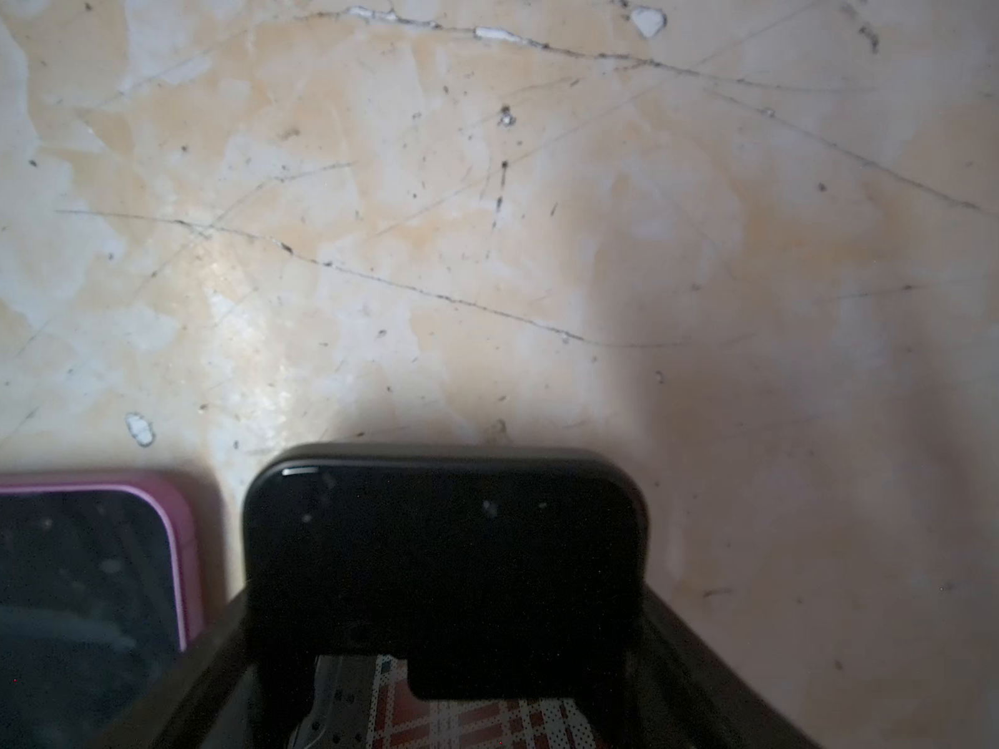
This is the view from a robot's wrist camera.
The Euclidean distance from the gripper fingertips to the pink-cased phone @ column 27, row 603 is 3.5 inches.
